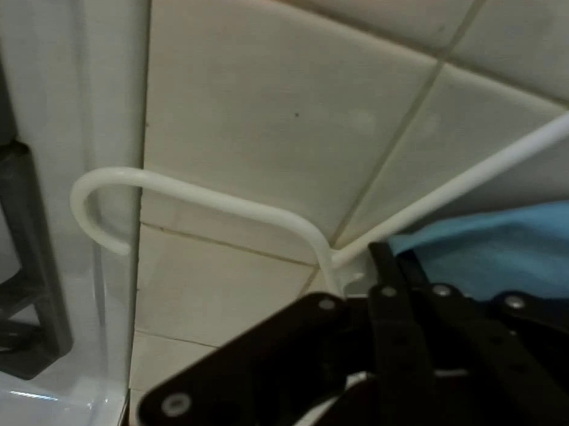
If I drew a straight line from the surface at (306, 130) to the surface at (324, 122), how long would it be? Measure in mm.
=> 7 mm
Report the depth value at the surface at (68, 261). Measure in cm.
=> 23.2 cm
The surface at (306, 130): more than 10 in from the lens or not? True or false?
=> false
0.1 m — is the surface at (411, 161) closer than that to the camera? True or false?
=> false
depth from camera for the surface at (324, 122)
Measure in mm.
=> 143 mm
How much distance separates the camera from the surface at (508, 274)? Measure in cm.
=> 16.6 cm
